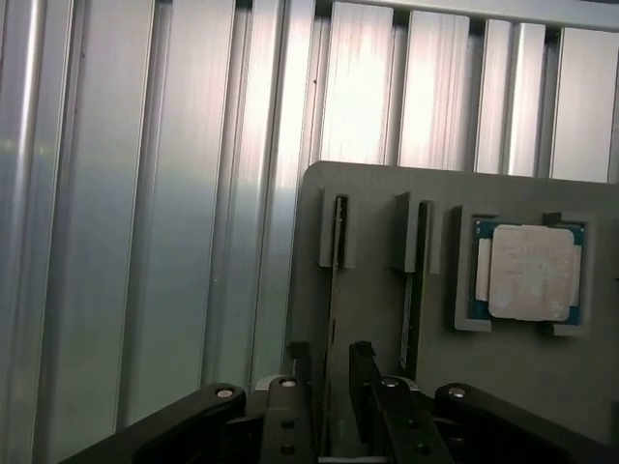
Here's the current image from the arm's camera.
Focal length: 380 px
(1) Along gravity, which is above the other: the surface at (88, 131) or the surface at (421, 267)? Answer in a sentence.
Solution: The surface at (421, 267) is higher.
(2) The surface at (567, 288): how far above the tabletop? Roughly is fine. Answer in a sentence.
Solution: Its height is 2 centimetres.
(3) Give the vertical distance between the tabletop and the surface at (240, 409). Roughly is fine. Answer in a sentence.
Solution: It's 9 centimetres up.
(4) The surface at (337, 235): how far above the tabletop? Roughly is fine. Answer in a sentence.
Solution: It's 3 centimetres up.
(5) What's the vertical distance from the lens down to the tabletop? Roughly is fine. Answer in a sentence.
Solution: It's 19 centimetres up.
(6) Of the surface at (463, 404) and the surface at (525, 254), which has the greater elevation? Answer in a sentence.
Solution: The surface at (463, 404) is higher.
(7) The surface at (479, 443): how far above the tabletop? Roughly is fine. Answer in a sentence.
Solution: It's 10 centimetres up.
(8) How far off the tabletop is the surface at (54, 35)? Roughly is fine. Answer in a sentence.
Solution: It's 0 centimetres up.
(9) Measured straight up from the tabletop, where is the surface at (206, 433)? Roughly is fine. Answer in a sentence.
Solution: Its height is 10 centimetres.
